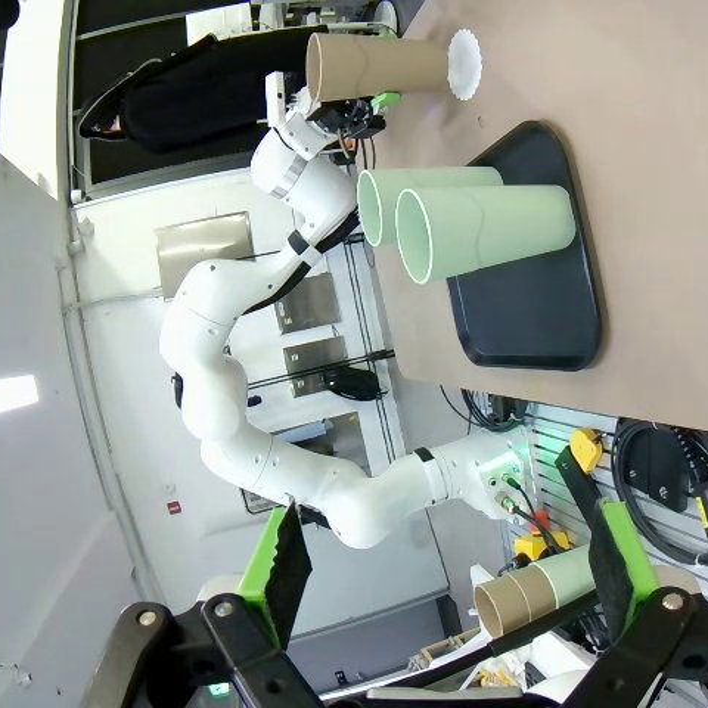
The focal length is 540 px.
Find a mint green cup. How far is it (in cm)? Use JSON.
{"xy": [455, 232], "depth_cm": 43.8}
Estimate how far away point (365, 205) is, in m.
0.61
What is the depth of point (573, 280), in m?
0.53
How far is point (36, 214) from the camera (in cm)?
294.1
